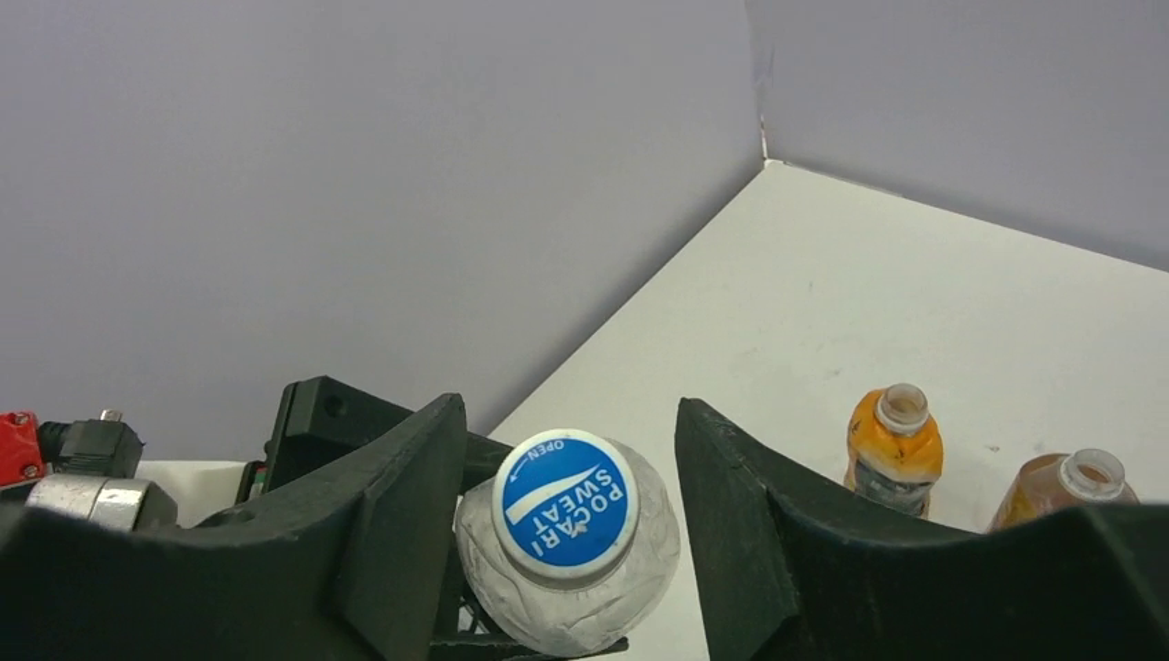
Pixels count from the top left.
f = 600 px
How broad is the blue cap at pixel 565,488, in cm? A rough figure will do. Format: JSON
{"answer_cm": 3}
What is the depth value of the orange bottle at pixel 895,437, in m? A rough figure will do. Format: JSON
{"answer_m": 0.40}
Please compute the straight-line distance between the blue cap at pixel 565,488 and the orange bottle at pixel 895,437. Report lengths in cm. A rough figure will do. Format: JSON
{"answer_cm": 36}
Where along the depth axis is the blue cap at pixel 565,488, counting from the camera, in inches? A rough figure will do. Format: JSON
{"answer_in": 5}
